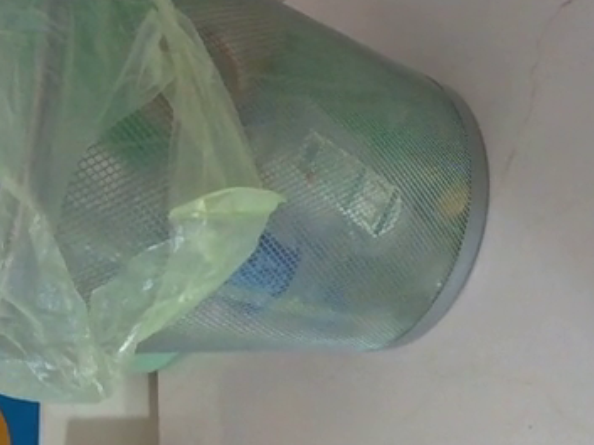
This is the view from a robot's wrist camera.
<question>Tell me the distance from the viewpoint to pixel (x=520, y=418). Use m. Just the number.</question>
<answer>0.381</answer>
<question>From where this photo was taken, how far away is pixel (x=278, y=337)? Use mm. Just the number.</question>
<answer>404</answer>
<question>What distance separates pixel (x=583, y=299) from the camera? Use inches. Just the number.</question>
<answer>14.2</answer>
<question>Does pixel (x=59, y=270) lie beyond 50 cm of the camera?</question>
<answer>No.</answer>
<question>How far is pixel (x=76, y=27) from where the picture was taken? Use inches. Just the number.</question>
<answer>10.7</answer>
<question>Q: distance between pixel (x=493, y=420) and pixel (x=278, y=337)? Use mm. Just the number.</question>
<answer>145</answer>
